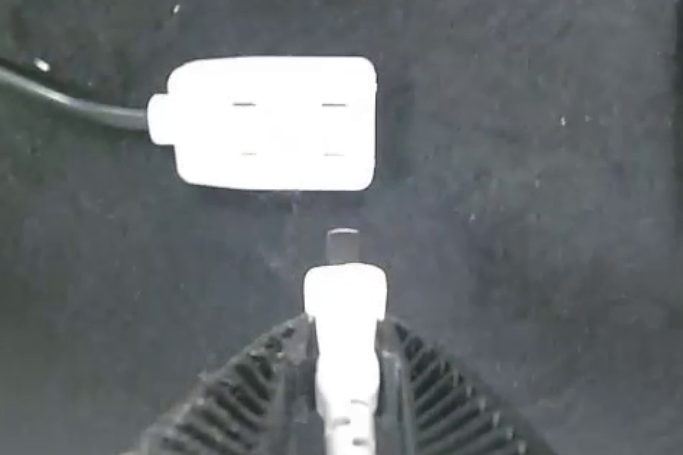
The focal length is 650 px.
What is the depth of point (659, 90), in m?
0.174
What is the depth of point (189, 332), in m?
0.199
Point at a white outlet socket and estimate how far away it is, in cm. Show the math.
Pixel: (275, 123)
Edge pixels: (148, 123), (374, 123)
Apparent span = 374 - 148 = 226 px
Real span ≈ 5.8 cm
Distance from the camera = focal length × real span / apparent span = 650 × 5.8 / 226 = 16.7 cm
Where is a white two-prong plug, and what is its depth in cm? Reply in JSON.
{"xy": [345, 324], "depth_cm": 12.5}
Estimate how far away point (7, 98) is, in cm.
17.3
